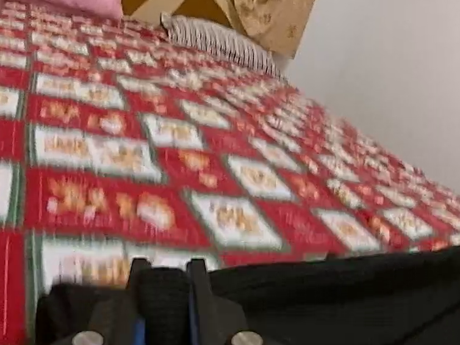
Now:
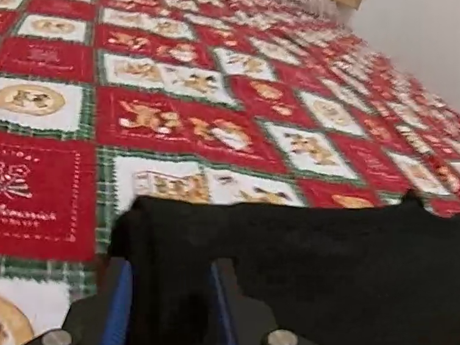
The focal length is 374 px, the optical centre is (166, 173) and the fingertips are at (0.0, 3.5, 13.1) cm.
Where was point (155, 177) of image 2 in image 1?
[81, 261]
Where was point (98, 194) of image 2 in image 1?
[27, 281]
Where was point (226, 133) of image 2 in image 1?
[151, 210]
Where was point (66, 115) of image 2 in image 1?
out of view
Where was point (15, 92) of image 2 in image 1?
out of view
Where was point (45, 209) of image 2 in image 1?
out of view
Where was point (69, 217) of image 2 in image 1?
[1, 305]
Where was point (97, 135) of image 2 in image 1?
[26, 220]
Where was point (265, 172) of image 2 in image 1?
[187, 248]
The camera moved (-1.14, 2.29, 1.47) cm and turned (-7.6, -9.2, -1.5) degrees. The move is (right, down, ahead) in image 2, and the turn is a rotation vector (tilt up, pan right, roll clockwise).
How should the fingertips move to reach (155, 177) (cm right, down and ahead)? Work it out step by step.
Match in image 1: (81, 261)
Lens distortion: too large to triangulate
Estimated depth ≈ 23.0 cm
Right of the camera = (x - centre x) × depth / focal length = (155 - 166) × 23.0 / 374 = -0.7 cm
Down from the camera = (y - centre y) × depth / focal length = (177 - 173) × 23.0 / 374 = 0.2 cm
From the fingertips = (right, down, depth) - fingertips = (-0.7, 0.2, 23.0) - (0.0, 3.5, 13.1) = (-0.7, -3.3, 9.9) cm
Would closing now pinch that exact spot? no
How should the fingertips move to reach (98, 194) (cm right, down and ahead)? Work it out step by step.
Match in image 1: (27, 281)
Lens distortion: too large to triangulate
Estimated depth ≈ 20.2 cm
Right of the camera = (x - centre x) × depth / focal length = (98 - 166) × 20.2 / 374 = -3.7 cm
Down from the camera = (y - centre y) × depth / focal length = (194 - 173) × 20.2 / 374 = 1.1 cm
From the fingertips = (right, down, depth) - fingertips = (-3.7, 1.1, 20.2) - (0.0, 3.5, 13.1) = (-3.7, -2.4, 7.1) cm
Would closing now pinch that exact spot? no
